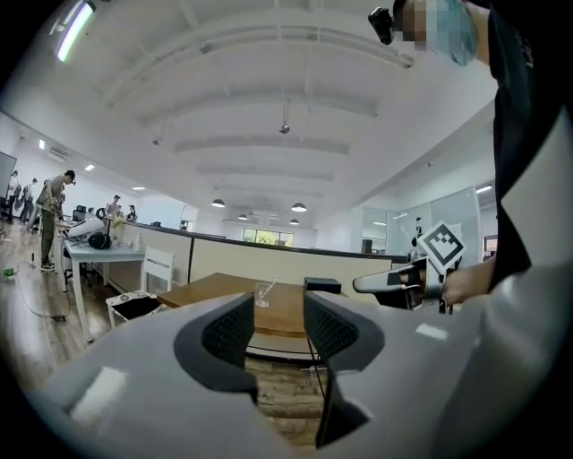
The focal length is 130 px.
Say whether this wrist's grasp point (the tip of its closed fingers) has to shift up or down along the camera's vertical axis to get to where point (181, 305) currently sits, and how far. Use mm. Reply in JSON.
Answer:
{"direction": "down", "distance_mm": 276}

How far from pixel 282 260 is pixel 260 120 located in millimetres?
3317

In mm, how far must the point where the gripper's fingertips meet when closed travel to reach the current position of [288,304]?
666

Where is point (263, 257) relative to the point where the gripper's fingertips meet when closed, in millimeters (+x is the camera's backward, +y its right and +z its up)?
(-959, -181, -187)

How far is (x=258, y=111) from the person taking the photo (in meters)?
2.44

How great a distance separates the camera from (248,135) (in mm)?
3196

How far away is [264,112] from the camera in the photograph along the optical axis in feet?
8.10

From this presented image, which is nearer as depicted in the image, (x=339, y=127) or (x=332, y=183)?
(x=339, y=127)

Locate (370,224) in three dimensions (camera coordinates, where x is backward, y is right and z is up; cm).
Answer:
(-405.3, 282.2, 11.5)

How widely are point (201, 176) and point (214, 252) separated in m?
5.45

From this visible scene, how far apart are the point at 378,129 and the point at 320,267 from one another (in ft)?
10.65

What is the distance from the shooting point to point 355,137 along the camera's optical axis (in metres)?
2.87

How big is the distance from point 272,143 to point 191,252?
11.617ft

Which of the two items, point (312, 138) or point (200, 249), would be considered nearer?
point (200, 249)

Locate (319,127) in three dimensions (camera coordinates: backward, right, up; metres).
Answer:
(-2.797, 0.829, 2.440)

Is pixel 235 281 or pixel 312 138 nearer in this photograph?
pixel 235 281

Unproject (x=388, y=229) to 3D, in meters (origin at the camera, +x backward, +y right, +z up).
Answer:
(-3.782, 3.351, -0.062)

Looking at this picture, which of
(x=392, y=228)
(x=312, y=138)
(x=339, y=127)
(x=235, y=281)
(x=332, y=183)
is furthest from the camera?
(x=332, y=183)

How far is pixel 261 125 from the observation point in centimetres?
287.4

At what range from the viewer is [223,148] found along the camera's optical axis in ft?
11.74

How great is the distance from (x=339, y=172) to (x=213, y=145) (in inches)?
165.03

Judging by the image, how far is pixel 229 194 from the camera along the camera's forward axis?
6335mm

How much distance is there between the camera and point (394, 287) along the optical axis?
6.41 inches

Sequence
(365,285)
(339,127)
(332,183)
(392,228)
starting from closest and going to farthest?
1. (365,285)
2. (339,127)
3. (392,228)
4. (332,183)

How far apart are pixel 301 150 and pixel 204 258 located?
148.72 inches

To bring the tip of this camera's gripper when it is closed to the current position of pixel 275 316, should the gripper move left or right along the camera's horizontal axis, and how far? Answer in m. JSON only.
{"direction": "left", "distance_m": 0.051}

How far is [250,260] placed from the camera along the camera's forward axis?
106.7 cm
